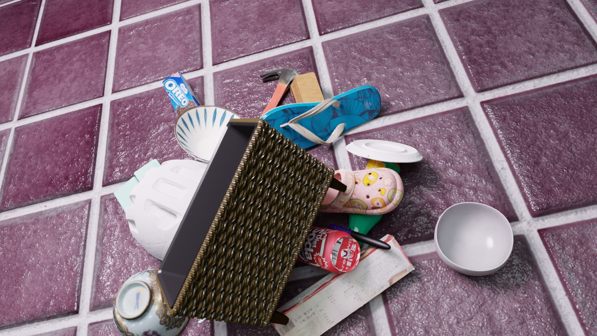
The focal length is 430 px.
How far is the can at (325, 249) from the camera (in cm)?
80.5
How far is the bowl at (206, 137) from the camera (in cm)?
98.5
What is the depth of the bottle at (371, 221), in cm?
85.9
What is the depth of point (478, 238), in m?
0.753
